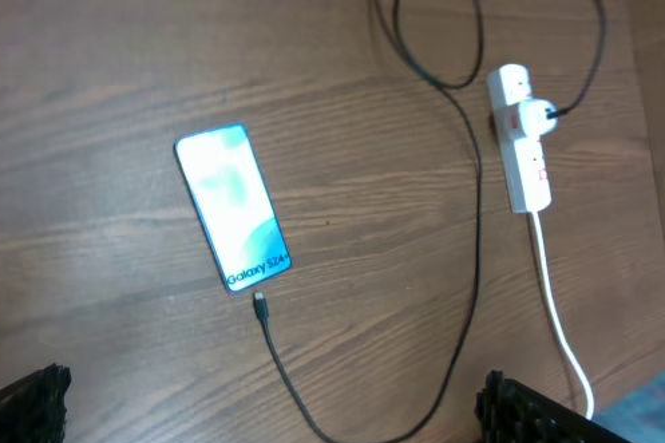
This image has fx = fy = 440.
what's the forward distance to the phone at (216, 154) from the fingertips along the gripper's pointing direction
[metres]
~0.353 metres
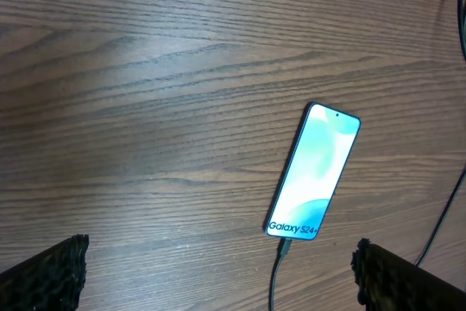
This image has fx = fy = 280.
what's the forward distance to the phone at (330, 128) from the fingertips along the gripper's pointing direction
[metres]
~0.220 metres
